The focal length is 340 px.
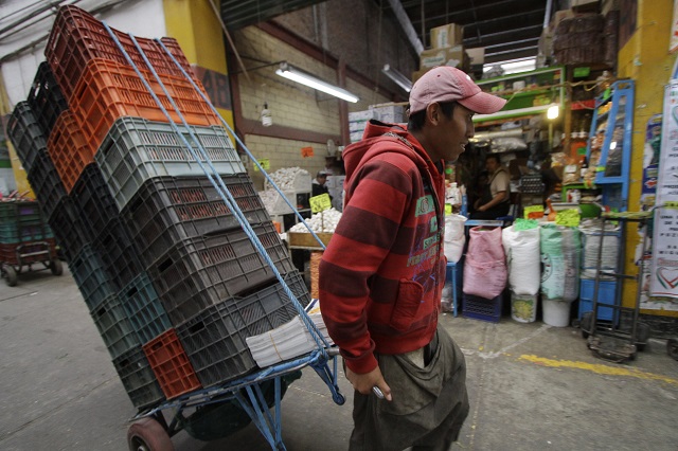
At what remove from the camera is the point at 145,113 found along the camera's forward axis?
189cm

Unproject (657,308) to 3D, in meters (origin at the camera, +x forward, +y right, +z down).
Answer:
(3.30, 3.09, 0.81)

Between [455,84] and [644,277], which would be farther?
[644,277]

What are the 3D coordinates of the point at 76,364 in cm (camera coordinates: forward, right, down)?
(357, -274, 146)

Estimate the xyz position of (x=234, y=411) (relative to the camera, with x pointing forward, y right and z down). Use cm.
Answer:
(201, -62, 110)

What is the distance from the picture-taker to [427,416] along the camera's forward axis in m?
1.30

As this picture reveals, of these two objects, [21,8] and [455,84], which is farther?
[21,8]

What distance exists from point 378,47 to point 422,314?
568 inches

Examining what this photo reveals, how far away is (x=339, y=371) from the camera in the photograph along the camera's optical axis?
323cm

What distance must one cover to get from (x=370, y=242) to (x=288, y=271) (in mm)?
1220

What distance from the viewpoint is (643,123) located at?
10.6 feet

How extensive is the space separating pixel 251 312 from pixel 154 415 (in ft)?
3.13

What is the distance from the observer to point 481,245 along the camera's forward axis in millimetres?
3822

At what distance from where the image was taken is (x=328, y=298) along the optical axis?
107 cm

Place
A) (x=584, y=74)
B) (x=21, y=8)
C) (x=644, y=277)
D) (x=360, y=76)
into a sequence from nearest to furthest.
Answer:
(x=644, y=277) < (x=584, y=74) < (x=21, y=8) < (x=360, y=76)

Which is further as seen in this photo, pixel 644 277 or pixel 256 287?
pixel 644 277

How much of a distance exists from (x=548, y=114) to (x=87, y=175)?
5632 mm

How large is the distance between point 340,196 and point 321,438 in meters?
7.22

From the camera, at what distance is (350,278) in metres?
1.05

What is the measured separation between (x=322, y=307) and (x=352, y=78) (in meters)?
12.7

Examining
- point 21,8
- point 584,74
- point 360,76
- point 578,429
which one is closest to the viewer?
point 578,429

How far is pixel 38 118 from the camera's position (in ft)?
6.86

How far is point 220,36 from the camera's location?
6.92 metres
